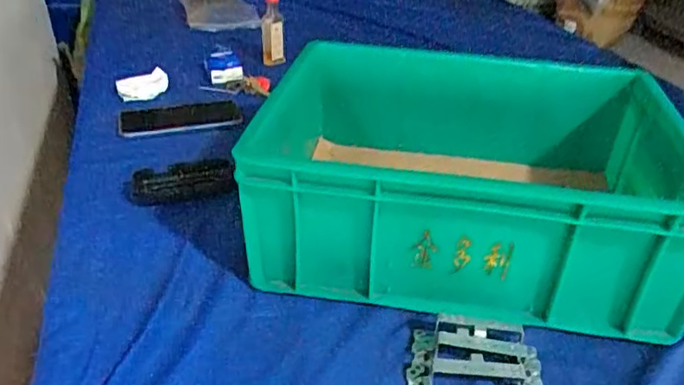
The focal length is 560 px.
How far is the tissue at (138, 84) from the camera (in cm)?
86.2
